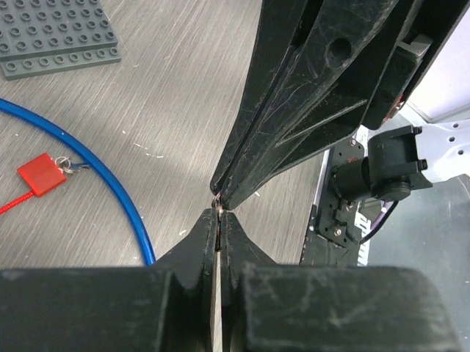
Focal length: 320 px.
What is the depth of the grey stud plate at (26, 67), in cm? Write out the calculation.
Actual size ≈ 12.3 cm
Opposite edges: (4, 71), (118, 54)
Size in pixels = sqrt((118 - 4)^2 + (71 - 54)^2) = 115 px
Depth = focal length * actual size / size in pixels = 320 * 12.3 / 115 = 34.2 cm
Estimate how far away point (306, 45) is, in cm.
11.1
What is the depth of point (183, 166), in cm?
40.1
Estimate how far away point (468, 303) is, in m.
0.615
